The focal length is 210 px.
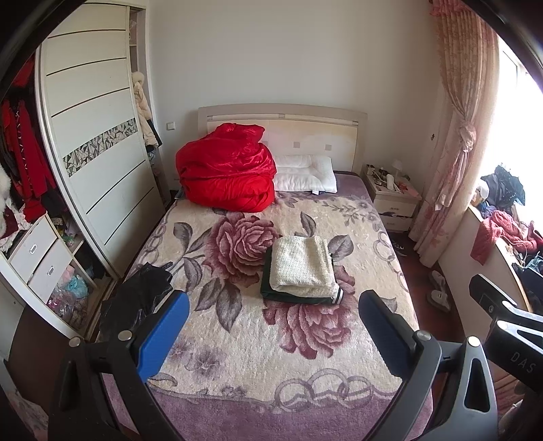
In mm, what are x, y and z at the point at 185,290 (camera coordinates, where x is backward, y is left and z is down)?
(-992, 451, 327)

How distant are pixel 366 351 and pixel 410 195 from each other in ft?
5.479

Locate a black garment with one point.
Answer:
(143,292)

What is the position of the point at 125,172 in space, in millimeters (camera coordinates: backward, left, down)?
(-1572, 1377, -529)

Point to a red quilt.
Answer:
[227,170]

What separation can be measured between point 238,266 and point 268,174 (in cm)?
73.4

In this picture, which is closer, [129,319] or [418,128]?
[129,319]

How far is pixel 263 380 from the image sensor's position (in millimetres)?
667

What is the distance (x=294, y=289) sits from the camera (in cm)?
89.1

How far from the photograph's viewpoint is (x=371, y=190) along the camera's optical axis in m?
1.883

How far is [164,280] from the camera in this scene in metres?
1.003

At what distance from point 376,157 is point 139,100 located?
2.581 metres

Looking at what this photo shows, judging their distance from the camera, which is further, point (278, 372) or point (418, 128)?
point (418, 128)

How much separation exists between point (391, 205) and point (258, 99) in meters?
1.685

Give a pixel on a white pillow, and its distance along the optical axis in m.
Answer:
[305,173], 1.770 m

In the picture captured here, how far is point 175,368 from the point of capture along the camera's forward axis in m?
0.664

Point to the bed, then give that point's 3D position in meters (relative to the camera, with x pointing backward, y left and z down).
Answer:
[238, 366], at (-0.706, 0.135, 0.564)

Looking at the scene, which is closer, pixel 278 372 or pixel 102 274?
pixel 278 372

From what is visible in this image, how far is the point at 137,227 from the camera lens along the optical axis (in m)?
1.834

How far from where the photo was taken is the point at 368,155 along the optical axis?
77.18 inches

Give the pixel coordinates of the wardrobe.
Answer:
(92, 163)

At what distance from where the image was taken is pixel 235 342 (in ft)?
2.595
